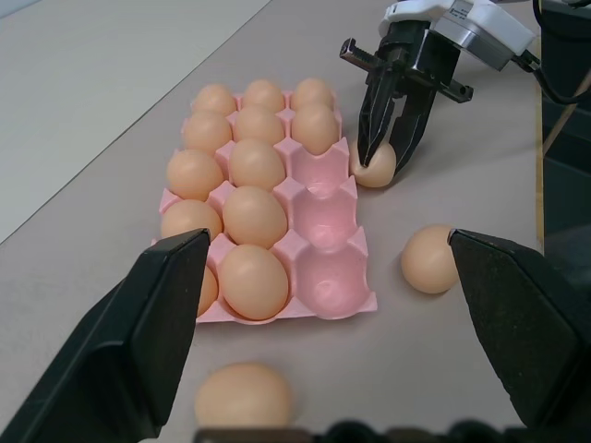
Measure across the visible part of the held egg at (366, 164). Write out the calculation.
Real size ≈ 3.3 cm
Edge pixels: (350, 164), (395, 164)
Apparent size = 395 − 350 = 45 px
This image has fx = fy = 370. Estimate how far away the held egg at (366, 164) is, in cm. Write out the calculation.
Depth = focal length × real size ÷ apparent size = 370 × 3.3 ÷ 45 = 27.1 cm
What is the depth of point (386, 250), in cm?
25.2
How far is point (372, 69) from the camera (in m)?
0.273
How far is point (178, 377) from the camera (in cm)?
7.9
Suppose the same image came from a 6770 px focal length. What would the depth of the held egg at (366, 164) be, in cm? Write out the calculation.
Depth = focal length × real size ÷ apparent size = 6770 × 3.3 ÷ 45 = 496.5 cm
